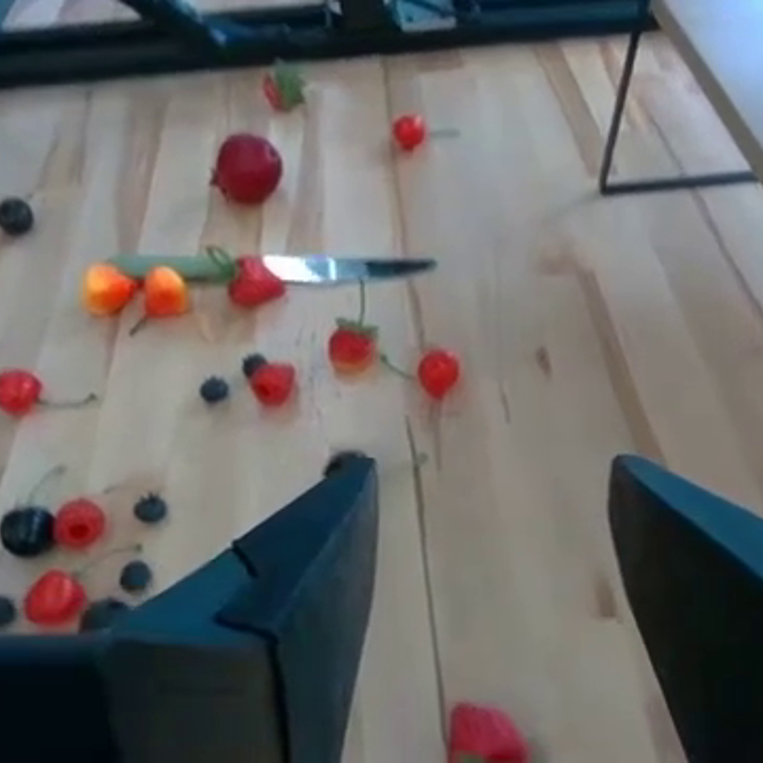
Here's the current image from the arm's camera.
Q1. In the camera image, which side of the gripper is the red cherry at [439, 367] on: left or right?
A: left
B: right
A1. A

Q2. Is the straight-line separation between the small strawberry at [482, 732] and the gripper's fingertips more than 10 cm?
A: No
B: Yes
A2. B

Q3. To land on the small strawberry at [482, 732], should the red cherry move up or down on screen?
A: up
B: down
A3. B

